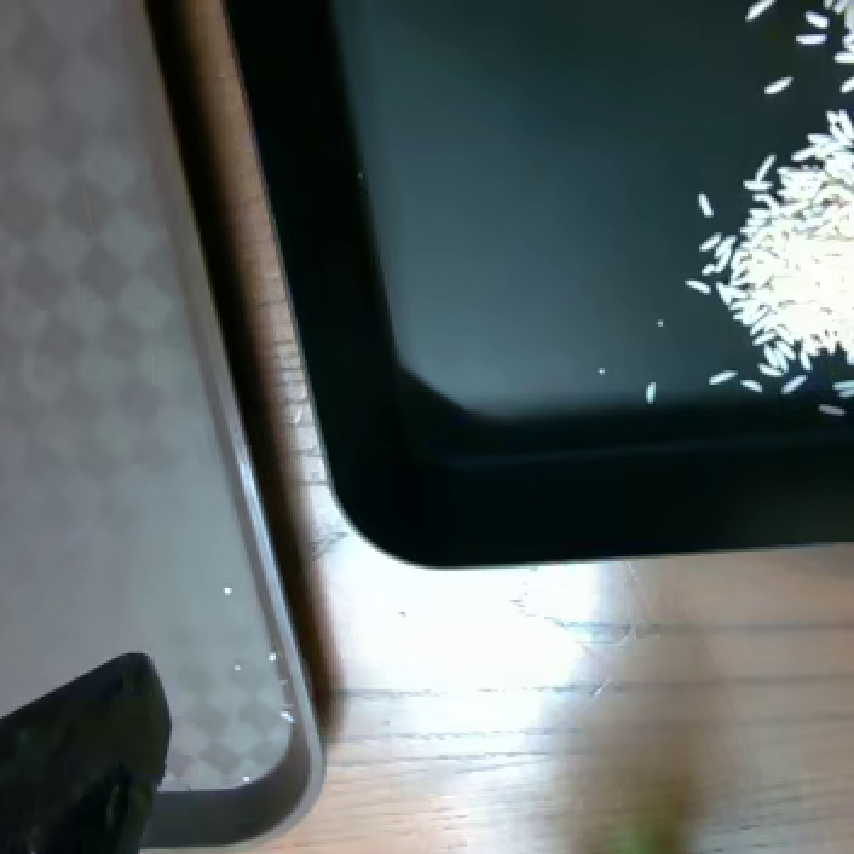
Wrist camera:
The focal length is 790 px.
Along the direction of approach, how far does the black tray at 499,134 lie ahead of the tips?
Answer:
5.1 inches
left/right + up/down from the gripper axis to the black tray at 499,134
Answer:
left 0.4 inches / up 2.3 inches
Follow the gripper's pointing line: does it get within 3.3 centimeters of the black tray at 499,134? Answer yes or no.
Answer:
no
